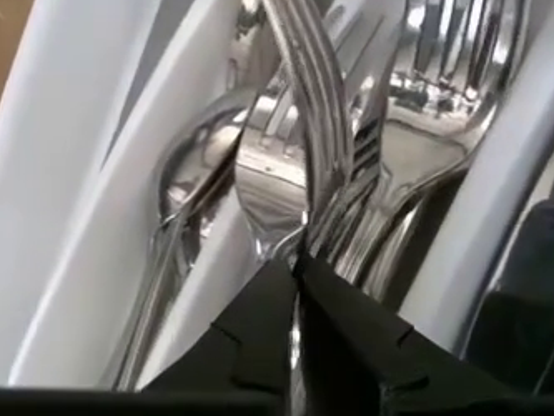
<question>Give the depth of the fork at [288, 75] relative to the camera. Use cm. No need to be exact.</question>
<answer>15 cm.</answer>
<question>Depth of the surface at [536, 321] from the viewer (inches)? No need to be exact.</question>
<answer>5 in.</answer>
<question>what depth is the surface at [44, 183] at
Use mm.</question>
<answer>234 mm.</answer>
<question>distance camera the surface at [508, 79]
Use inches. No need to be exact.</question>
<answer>5 in.</answer>
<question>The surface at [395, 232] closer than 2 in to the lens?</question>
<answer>No.</answer>
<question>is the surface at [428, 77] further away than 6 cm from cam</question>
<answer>Yes.</answer>
